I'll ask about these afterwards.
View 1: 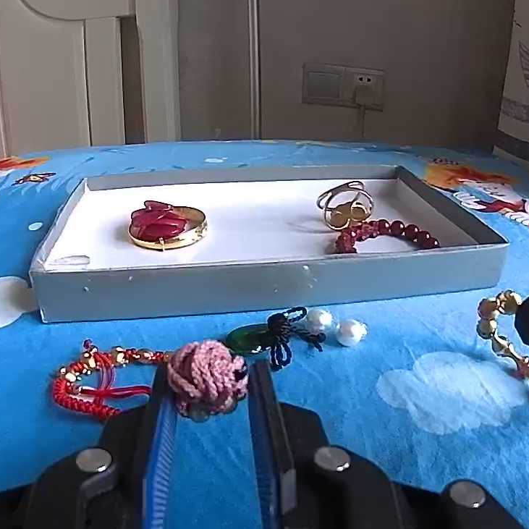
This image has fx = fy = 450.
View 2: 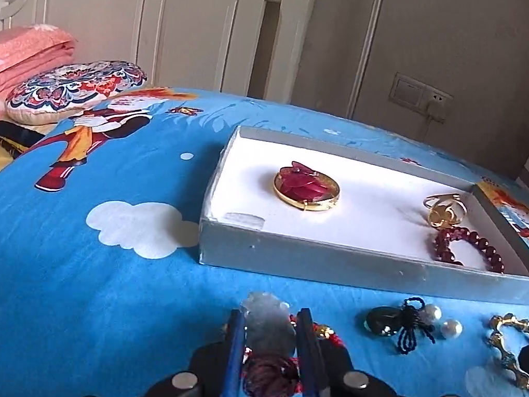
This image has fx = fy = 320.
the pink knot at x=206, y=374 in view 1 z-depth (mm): 104
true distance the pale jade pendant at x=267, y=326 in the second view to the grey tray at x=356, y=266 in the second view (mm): 88
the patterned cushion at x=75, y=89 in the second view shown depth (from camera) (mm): 527
